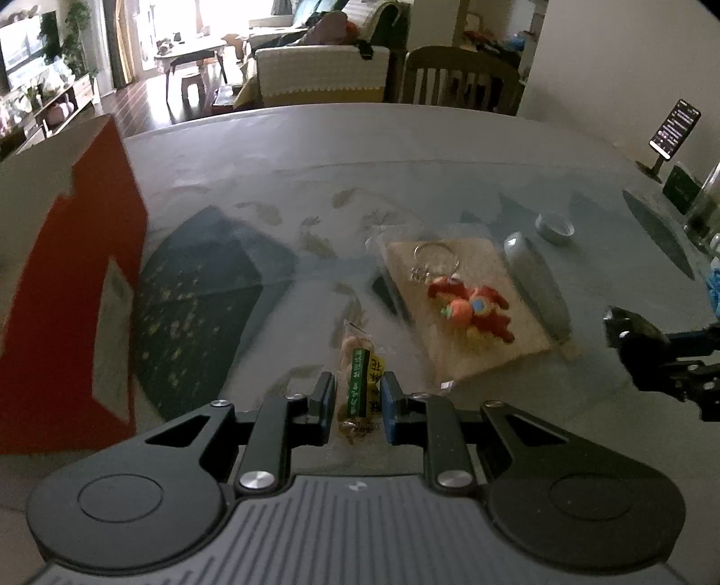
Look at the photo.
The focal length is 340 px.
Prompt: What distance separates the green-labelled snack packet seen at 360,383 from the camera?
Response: 6.0 inches

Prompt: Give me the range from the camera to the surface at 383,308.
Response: 8.7 inches

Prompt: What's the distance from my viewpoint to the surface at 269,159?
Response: 12.8 inches

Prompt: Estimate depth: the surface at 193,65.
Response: 111.4 inches

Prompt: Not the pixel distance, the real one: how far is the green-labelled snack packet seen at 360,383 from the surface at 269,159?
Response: 10.6 inches

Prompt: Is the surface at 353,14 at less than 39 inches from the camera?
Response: nope

